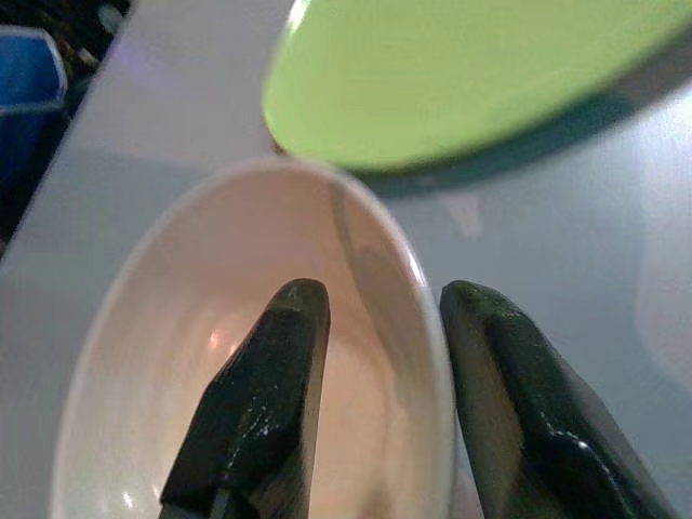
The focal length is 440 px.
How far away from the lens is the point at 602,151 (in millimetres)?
140

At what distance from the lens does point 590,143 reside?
0.469 ft

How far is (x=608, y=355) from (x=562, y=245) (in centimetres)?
3.5

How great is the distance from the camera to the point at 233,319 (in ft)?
0.550

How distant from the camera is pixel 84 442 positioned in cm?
15.9

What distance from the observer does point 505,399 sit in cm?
6.5

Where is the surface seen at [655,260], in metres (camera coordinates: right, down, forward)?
(0.086, 0.000, 0.123)

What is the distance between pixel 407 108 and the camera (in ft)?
0.599

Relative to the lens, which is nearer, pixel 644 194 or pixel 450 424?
pixel 450 424

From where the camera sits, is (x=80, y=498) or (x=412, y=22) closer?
(x=80, y=498)

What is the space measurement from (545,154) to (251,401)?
0.132 metres

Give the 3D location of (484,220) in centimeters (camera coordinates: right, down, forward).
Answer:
(4.8, -1.4, 15.5)

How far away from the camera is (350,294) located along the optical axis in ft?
0.477

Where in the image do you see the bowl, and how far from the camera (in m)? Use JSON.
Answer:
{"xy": [195, 324], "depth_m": 0.173}

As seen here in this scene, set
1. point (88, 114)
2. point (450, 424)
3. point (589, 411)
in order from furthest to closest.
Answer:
point (88, 114) → point (450, 424) → point (589, 411)

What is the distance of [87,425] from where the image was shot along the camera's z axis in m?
0.161

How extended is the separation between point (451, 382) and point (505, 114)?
0.352 feet

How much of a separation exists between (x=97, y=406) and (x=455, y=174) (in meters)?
0.161
